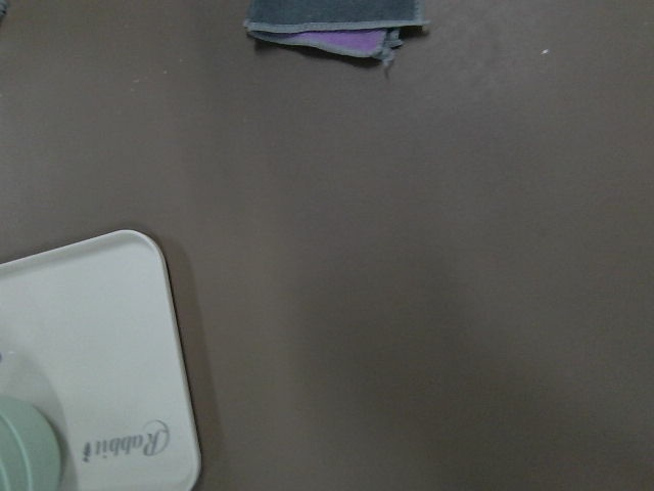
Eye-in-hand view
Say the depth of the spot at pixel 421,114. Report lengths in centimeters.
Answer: approximately 33.8 centimeters
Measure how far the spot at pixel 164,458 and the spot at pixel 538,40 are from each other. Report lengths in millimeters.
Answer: approximately 420 millimeters
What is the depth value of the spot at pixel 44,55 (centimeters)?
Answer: approximately 42.2 centimeters
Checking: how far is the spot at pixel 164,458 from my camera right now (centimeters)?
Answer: approximately 38.2 centimeters
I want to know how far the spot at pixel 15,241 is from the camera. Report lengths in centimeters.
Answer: approximately 42.7 centimeters
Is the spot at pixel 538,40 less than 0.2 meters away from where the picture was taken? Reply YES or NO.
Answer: NO
